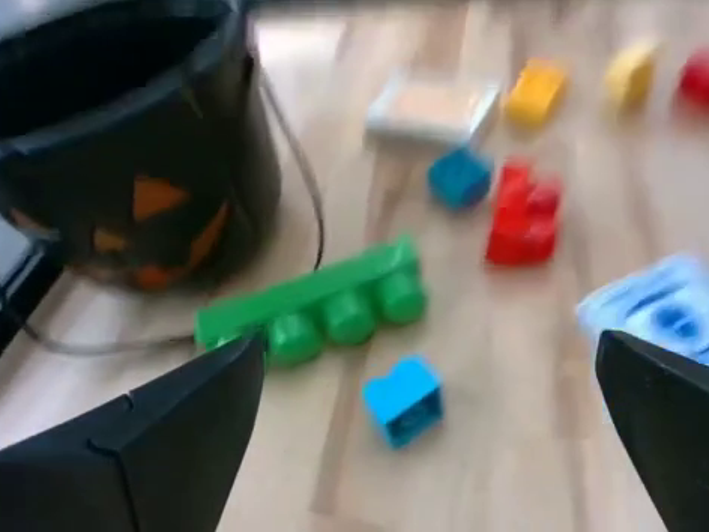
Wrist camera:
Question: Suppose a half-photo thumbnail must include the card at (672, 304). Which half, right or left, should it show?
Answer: Right.

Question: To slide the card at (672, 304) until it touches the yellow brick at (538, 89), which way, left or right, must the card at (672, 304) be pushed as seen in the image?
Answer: Left.

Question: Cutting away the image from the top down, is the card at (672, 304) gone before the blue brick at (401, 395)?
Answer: Yes.

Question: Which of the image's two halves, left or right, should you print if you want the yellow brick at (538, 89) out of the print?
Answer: Left.

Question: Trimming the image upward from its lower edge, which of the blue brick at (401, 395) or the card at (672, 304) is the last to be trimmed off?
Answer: The card.

